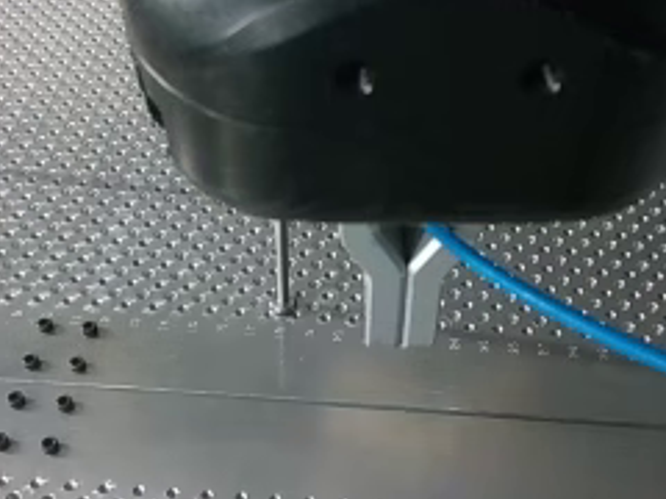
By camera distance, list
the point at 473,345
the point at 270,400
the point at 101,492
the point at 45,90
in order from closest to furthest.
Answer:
the point at 101,492, the point at 270,400, the point at 473,345, the point at 45,90

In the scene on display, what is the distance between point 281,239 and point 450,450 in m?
0.17

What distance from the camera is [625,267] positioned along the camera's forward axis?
629 millimetres

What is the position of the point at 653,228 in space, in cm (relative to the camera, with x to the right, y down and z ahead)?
(25.0, -1.6, 66.0)

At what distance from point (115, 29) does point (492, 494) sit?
0.58 m

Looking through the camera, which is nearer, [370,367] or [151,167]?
[370,367]

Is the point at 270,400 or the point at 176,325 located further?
the point at 176,325

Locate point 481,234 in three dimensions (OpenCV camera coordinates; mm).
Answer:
(114, -12, 650)

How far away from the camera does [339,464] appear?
507 millimetres

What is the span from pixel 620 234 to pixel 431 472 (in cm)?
26.5

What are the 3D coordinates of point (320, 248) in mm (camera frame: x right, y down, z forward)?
(-9, -1, 634)

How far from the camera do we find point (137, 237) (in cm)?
63.7

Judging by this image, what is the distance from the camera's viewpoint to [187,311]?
1.924ft

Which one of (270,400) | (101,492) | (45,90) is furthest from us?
(45,90)

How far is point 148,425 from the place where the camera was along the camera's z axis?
52.2 cm

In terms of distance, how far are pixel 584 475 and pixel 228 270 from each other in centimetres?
28.0

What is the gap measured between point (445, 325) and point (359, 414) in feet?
0.32

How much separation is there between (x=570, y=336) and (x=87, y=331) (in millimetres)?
330

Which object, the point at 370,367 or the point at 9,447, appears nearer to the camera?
the point at 9,447

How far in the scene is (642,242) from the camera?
64.8cm

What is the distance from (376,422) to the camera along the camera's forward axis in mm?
529

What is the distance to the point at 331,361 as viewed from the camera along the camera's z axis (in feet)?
1.84

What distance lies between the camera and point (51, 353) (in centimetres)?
55.9
